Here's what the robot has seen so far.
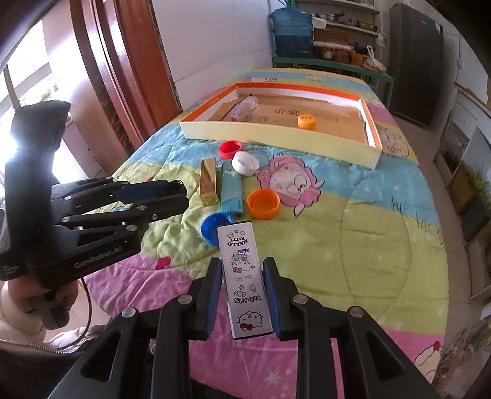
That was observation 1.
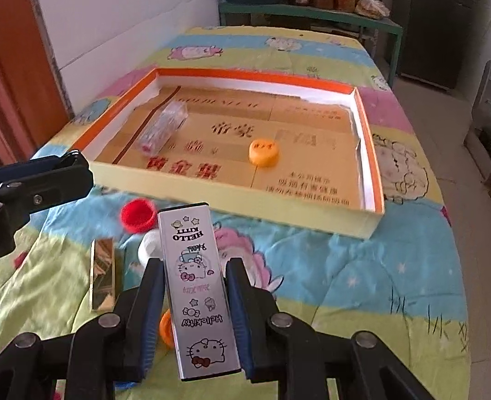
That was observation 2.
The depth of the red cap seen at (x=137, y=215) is 9 inches.
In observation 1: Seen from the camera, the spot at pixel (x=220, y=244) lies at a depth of 5 inches.
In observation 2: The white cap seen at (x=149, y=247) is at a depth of 7 inches.
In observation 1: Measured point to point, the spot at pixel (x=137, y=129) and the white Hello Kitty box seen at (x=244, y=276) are 17 inches apart.
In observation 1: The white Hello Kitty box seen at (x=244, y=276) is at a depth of 5 inches.
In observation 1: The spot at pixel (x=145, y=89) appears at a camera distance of 11 inches.
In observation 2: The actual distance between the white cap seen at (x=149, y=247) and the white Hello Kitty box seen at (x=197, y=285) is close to 4 inches.
